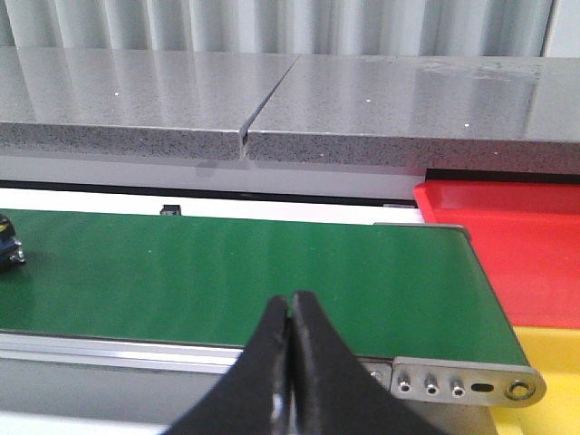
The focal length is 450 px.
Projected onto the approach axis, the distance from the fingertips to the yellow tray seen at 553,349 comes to 17.0 centimetres.
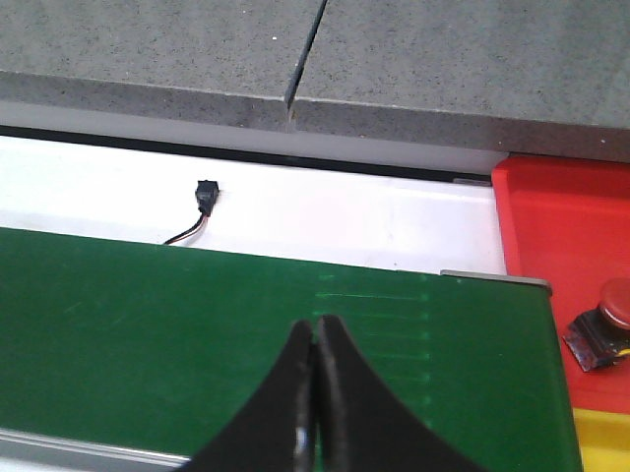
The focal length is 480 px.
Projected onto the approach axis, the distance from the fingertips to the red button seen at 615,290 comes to 20.8 centimetres.
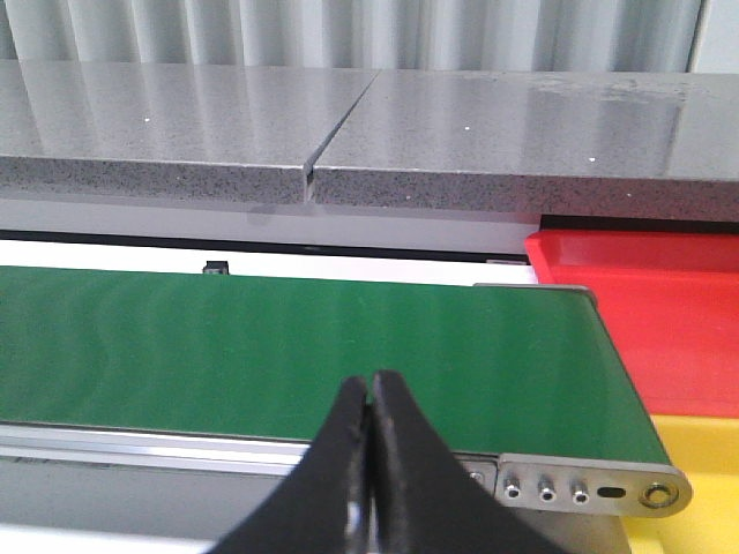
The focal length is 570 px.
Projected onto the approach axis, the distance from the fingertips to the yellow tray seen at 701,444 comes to 17.1 centimetres.
